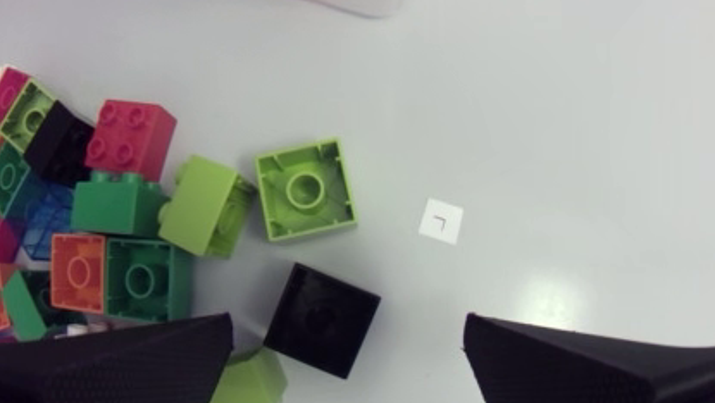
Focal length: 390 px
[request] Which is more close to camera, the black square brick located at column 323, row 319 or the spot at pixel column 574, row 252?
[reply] The black square brick located at column 323, row 319.
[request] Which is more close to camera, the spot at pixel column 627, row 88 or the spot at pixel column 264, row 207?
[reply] The spot at pixel column 264, row 207.
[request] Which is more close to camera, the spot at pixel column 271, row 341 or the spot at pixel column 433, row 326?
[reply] The spot at pixel column 271, row 341.
